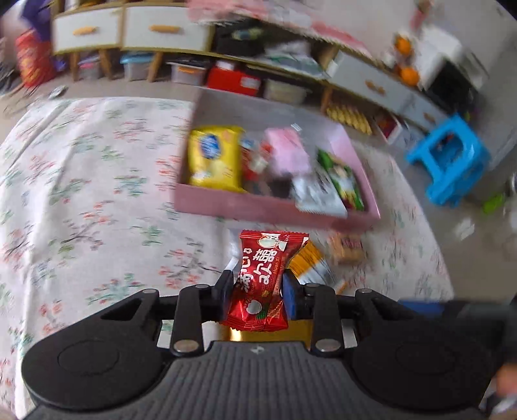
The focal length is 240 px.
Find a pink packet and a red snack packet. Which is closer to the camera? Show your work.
Pink packet: pixel (287, 152), depth ≈ 25.1 cm
Red snack packet: pixel (263, 278), depth ≈ 14.1 cm
Compare the depths: 14.1 < 25.1
Closer to the camera: red snack packet
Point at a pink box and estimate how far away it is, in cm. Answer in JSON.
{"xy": [259, 207], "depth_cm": 24.4}
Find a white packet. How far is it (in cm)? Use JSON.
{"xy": [317, 197], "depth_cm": 25.1}
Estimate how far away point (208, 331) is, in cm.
18.9
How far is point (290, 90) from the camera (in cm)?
101.2
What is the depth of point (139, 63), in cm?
82.5
